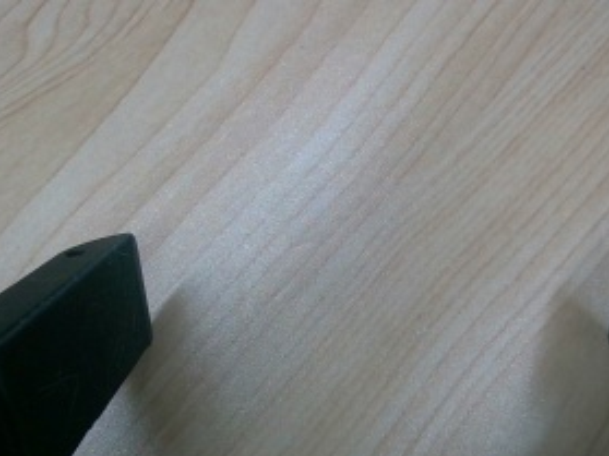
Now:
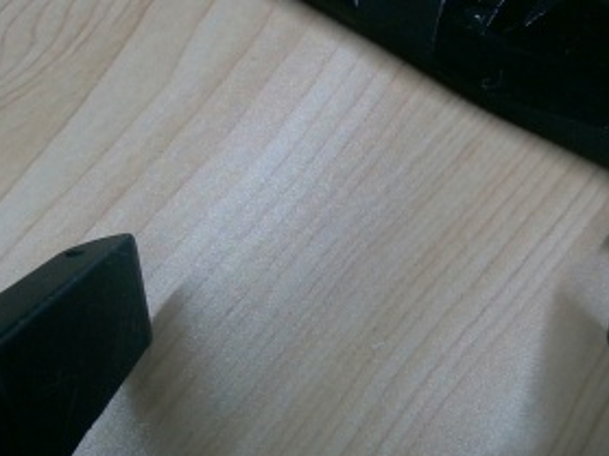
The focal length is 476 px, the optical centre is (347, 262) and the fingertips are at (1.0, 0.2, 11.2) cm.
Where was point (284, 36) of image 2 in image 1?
[333, 25]
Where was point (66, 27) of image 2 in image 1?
[119, 10]
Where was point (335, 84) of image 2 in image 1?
[381, 75]
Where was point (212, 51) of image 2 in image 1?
[262, 38]
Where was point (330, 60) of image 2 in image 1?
[378, 50]
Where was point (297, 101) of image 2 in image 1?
[345, 90]
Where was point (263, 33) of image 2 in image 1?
[311, 22]
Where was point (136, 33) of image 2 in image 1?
[187, 18]
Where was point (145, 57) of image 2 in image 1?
[196, 42]
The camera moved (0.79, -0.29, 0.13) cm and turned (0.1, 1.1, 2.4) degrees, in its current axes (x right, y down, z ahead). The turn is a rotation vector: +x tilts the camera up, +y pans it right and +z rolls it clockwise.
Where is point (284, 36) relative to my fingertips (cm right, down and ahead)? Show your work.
Match in image 1: (333, 25)
Lens distortion: small
Corrected for the turn = (333, 25) rotated by (-0.1, -1.1, -2.4) degrees = (314, 27)
Shift in x = 314 - 284 = 30 px
Pixels from centre = 314 - 347 = -33 px
Depth = (focal length * move right - pixels from centre * move ahead) / shift = (476 * 0.79 - (-33) * 0.13) / 30 = (376.04 - (-4.29)) / 30 = 380.33 / 30 = 12.7 cm
Right of the camera = (x - centre x) * depth / focal length = (284 - 347) * 12.7 / 476 = -1.7 cm
Down from the camera = (y - centre y) * depth / focal length = (36 - 262) * 12.7 / 476 = -6.0 cm
From the fingertips = (right, down, depth) - fingertips = (-1.7, -6.0, 12.7) - (1.0, 0.2, 11.2) = (-2.7, -6.2, 1.5) cm
Between the fingers? no
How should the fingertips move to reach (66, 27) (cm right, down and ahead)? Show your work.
Match in image 1: (119, 10)
Lens distortion: small
Corrected for the turn = (119, 10) rotated by (-0.1, -1.1, -2.4) degrees = (97, 19)
Shift in x = 97 - 66 = 31 px
Pixels from centre = 97 - 347 = -250 px
Depth = (focal length * move right - pixels from centre * move ahead) / shift = (476 * 0.79 - (-250) * 0.13) / 31 = (376.04 - (-32.5)) / 31 = 408.54 / 31 = 13.2 cm
Right of the camera = (x - centre x) * depth / focal length = (66 - 347) * 13.2 / 476 = -7.8 cm
Down from the camera = (y - centre y) * depth / focal length = (27 - 262) * 13.2 / 476 = -6.5 cm
From the fingertips = (right, down, depth) - fingertips = (-7.8, -6.5, 13.2) - (1.0, 0.2, 11.2) = (-8.8, -6.7, 2.0) cm
Between the fingers? no
